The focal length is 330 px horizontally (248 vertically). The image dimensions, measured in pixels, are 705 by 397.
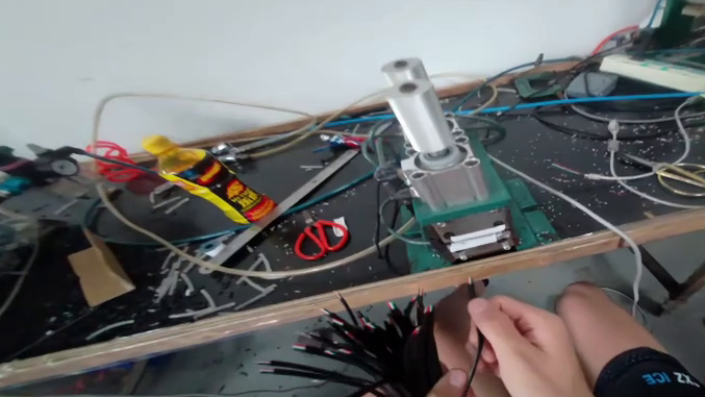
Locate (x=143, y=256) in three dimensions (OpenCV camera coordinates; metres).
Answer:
(-0.310, 0.125, 0.658)

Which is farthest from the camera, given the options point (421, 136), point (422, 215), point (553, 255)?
point (553, 255)

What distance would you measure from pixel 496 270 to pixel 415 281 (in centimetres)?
9.5

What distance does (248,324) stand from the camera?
1.389 ft

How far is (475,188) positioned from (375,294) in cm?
21.8

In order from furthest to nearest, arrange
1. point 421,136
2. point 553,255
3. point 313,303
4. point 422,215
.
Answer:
point 313,303 > point 553,255 > point 422,215 > point 421,136

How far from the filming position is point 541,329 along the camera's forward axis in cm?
19.1

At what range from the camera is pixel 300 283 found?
18.45 inches

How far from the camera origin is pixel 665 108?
0.444 meters

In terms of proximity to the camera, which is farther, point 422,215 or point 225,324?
point 225,324

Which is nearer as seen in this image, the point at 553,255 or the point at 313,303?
the point at 553,255

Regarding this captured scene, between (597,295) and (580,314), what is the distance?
57mm

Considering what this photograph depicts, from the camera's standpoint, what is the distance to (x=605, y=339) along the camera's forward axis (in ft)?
1.168

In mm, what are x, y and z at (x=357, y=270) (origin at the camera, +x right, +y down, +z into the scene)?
(8, 124, 442)

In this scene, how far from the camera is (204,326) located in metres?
0.444

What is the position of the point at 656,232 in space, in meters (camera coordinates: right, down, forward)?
(0.344, 0.050, 0.288)

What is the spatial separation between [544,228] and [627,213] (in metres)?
0.117

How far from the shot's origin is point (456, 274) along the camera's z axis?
35.1 centimetres

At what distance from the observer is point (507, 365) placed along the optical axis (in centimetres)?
18.6

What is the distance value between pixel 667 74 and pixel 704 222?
42.6cm

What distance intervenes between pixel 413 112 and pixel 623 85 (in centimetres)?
66.7

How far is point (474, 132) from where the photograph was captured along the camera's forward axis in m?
0.332

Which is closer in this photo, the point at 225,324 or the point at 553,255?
the point at 553,255
